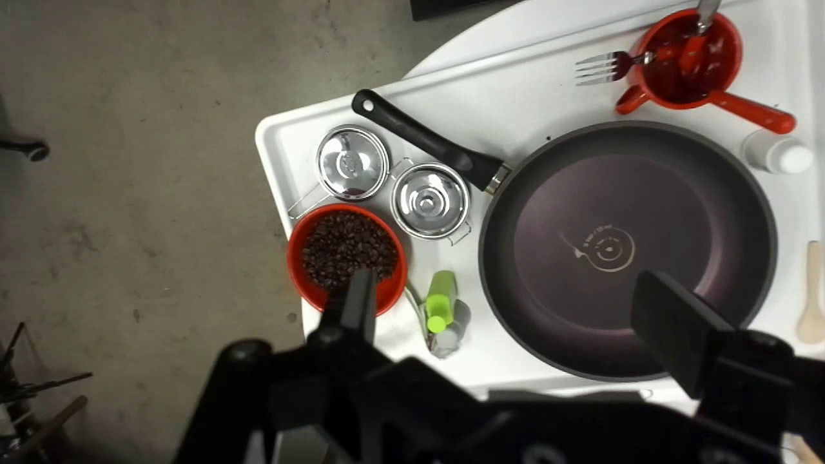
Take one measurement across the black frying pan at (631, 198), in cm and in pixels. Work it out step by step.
True size ≈ 27.7 cm
Edge pixels: (543, 360), (569, 133)
Size in pixels = √((569 - 543)² + (360 - 133)²) = 228 px
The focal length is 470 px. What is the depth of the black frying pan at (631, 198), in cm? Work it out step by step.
Distance from the camera = focal length · true size / size in pixels = 470 · 27.7 / 228 = 57.1 cm
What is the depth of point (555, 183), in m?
0.58
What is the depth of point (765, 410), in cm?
8.6
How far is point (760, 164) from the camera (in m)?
0.49
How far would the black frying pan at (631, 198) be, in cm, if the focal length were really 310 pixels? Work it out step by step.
Distance from the camera = focal length · true size / size in pixels = 310 · 27.7 / 228 = 37.7 cm
